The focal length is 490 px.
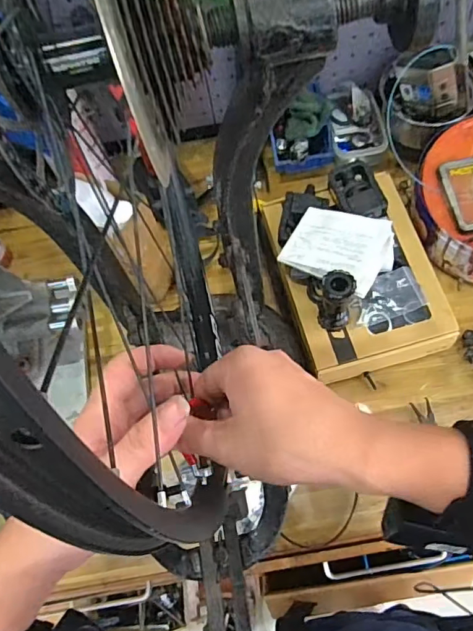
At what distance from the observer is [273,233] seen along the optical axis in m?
0.824

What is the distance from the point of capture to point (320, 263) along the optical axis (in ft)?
2.357

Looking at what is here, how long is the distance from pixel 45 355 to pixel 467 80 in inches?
32.36

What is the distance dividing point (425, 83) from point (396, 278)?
0.328 metres

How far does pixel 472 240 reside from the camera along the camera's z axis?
730mm

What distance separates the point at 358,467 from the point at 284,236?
59.6cm

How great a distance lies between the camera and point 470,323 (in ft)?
2.491

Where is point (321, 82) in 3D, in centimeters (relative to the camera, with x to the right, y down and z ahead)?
(16.2, -40.6, 95.6)

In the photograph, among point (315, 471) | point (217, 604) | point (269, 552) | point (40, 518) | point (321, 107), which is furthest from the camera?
point (321, 107)

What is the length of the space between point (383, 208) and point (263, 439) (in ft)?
2.083

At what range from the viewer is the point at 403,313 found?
0.724 metres

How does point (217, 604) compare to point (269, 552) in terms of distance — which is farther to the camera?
point (269, 552)

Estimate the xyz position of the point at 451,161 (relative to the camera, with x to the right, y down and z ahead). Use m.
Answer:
(0.347, -0.238, 0.798)

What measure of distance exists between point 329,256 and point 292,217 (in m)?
0.121

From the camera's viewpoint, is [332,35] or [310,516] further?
[310,516]

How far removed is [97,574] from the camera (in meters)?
0.667

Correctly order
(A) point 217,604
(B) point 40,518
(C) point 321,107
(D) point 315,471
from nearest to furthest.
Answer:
(B) point 40,518, (D) point 315,471, (A) point 217,604, (C) point 321,107

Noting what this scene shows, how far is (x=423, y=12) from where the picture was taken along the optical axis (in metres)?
0.307

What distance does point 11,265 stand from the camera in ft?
3.162

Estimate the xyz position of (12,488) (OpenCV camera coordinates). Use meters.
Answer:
(-0.059, 0.047, 0.131)

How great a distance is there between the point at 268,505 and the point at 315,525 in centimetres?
36.1

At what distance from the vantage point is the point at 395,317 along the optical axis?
72.7 cm

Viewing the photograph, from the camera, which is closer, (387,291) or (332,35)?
(332,35)
